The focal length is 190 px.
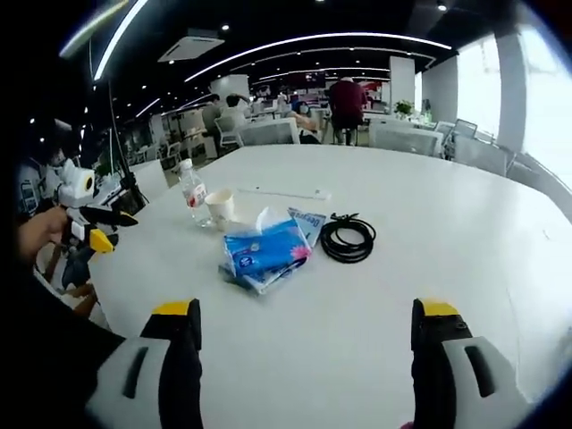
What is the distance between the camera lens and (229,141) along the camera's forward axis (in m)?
3.032

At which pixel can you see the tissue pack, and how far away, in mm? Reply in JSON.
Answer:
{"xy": [266, 252], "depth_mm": 312}

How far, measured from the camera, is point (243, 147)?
1242mm

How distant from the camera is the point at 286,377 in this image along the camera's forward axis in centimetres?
18.0

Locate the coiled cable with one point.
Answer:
(348, 239)

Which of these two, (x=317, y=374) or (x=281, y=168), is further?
(x=281, y=168)

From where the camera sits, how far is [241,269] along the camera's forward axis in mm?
282

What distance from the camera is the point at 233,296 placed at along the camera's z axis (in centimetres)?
29.3

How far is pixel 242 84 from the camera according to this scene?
4.089 meters

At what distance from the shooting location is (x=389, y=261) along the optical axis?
0.325 m

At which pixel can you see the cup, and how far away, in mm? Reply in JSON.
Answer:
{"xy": [221, 206], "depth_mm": 394}

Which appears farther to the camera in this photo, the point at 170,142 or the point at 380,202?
the point at 170,142

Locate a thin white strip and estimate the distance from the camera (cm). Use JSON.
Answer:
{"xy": [281, 190], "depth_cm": 59.2}

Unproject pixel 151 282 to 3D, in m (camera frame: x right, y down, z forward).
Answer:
(-0.337, 0.145, 0.312)

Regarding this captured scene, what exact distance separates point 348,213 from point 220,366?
1.382 feet

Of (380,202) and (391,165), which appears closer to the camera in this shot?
(380,202)

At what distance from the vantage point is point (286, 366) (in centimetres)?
19.3

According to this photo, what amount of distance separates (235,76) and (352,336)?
5.738m

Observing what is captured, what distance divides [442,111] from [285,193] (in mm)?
4646

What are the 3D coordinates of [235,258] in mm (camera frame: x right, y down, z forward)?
(-108, 67, 298)

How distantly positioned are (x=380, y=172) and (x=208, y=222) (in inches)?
24.44
